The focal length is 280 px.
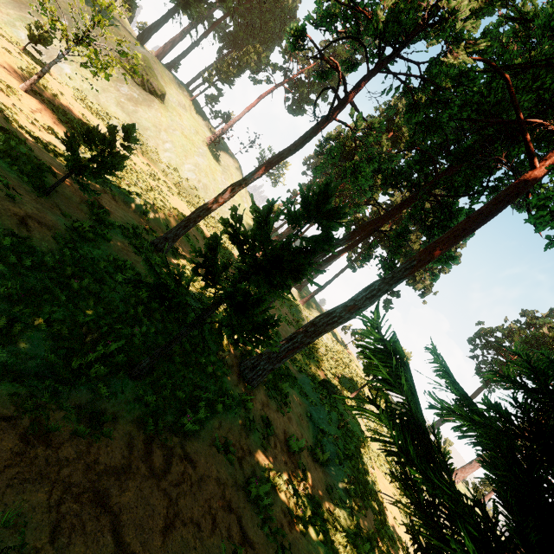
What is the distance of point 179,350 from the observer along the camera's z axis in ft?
25.3

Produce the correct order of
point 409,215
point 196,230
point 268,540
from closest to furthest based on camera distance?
point 268,540, point 409,215, point 196,230

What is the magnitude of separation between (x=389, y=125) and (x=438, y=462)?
4019cm

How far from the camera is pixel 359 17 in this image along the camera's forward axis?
38.2ft

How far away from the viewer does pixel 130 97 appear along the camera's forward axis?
3459cm

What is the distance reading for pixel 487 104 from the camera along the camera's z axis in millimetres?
12367

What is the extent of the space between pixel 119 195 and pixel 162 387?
37.9 feet

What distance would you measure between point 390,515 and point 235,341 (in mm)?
15810

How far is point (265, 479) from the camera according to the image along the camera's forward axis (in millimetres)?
8023

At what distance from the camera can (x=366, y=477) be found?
14555 mm

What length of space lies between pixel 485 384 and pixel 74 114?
54.3m

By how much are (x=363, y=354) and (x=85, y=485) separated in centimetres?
502

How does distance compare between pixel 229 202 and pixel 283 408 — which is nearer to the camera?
pixel 283 408

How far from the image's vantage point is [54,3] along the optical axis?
31719 millimetres

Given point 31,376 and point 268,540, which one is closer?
point 31,376

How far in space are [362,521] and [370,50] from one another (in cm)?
2062

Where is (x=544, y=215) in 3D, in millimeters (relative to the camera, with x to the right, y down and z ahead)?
(7539, -1723, 7820)

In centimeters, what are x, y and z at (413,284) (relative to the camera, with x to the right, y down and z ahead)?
(1770, 96, 3597)

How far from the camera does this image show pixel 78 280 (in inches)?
285

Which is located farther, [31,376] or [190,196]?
[190,196]

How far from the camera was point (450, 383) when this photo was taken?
258cm

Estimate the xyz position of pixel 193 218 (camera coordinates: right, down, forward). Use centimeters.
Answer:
(-405, -284, 1345)

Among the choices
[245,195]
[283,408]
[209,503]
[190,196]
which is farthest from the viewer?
[245,195]
